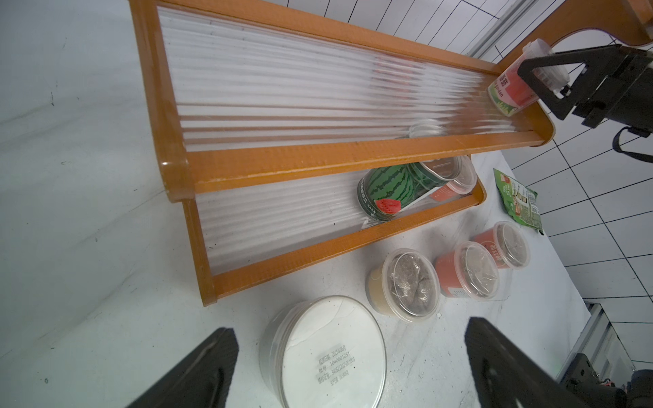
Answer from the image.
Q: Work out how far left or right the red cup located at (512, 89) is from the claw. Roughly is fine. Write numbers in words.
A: Right by twenty-two centimetres
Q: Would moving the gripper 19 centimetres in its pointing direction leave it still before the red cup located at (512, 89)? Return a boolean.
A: True
